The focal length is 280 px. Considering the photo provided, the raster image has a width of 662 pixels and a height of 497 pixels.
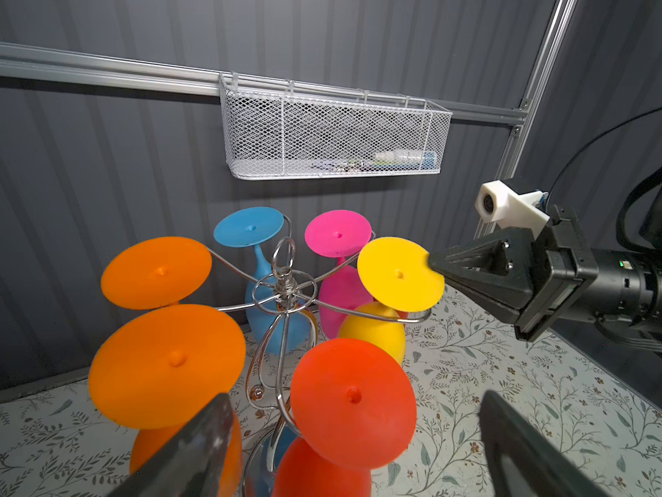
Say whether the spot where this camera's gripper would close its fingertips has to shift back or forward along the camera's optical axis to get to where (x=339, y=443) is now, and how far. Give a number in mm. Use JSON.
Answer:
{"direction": "forward", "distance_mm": 51}

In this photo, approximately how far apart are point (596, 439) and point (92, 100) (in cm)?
95.5

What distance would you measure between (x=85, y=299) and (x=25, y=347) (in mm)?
119

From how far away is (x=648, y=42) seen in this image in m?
0.507

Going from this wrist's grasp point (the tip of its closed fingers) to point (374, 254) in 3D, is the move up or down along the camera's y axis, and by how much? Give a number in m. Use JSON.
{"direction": "up", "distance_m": 0.046}

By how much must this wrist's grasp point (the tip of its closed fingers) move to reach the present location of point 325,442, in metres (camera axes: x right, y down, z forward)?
(-0.010, 0.043, 0.051)

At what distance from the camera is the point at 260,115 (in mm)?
376

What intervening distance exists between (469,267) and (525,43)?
715mm

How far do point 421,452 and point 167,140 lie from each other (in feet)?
2.033

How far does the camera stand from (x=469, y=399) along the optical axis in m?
0.522

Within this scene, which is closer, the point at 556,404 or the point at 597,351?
the point at 556,404

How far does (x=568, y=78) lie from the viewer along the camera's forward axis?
0.639m

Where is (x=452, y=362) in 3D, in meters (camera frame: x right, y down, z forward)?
(0.271, 0.234, 0.592)

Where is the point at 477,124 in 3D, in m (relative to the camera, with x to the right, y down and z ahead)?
(0.389, -0.304, 0.700)

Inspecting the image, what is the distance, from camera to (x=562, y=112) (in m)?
0.659

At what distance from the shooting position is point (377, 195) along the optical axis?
0.676 metres

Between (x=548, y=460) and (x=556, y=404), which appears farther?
(x=556, y=404)

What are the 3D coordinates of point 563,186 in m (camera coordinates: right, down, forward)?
(0.614, -0.153, 0.680)

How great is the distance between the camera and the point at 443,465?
0.429m

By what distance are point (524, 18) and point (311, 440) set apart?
884 millimetres

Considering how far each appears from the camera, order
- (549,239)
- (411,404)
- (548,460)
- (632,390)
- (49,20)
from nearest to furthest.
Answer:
(548,460), (411,404), (549,239), (49,20), (632,390)

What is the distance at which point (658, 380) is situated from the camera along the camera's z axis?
1.829 ft

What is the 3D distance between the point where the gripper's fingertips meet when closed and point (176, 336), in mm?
139

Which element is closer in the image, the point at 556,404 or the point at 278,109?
the point at 278,109

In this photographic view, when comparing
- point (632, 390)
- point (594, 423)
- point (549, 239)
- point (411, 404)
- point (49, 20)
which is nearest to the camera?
point (411, 404)

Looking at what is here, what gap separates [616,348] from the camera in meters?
0.621

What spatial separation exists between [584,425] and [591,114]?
63.7 centimetres
